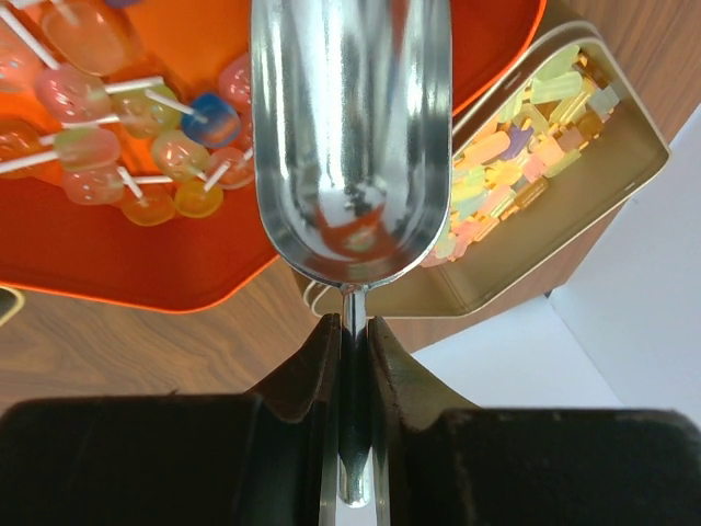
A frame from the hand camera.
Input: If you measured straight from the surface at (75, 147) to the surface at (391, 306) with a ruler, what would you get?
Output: about 204 mm
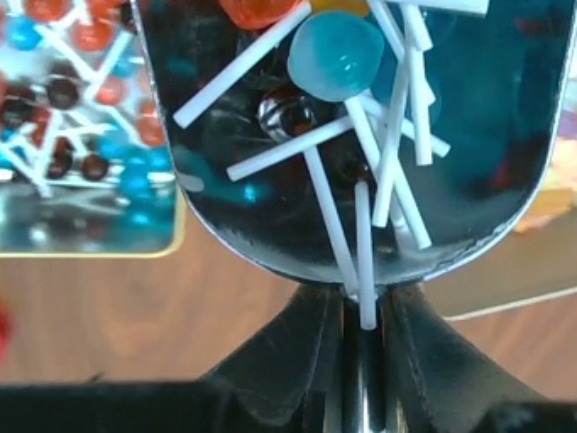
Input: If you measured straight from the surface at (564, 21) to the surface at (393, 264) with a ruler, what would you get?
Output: about 49 mm
